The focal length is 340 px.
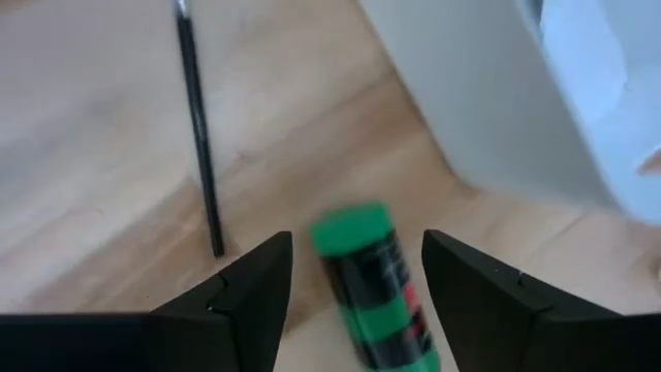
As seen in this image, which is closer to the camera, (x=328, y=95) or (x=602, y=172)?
(x=602, y=172)

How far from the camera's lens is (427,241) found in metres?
0.10

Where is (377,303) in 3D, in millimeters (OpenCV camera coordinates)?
(17, 42, 124)

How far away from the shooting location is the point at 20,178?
131 mm

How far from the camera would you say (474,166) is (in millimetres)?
142

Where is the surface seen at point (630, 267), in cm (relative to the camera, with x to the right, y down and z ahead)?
(17.0, 4.4, 18.8)

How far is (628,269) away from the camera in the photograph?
0.19 m

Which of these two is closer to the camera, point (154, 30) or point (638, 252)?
point (154, 30)

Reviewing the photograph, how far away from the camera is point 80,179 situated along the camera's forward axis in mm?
135

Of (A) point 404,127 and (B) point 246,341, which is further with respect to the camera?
(A) point 404,127

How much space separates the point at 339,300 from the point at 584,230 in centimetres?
14.7

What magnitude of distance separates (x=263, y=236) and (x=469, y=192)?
0.340 feet

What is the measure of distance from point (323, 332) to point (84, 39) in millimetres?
161

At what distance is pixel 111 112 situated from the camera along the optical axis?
137 millimetres

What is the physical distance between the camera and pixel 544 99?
0.288 feet

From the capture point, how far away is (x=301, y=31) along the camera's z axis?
15.2 centimetres

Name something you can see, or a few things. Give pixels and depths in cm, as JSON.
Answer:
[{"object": "thin black rod", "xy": [198, 132], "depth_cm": 14.2}, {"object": "green bottle", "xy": [374, 286], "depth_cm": 12.4}]

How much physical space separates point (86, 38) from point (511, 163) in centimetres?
17.3
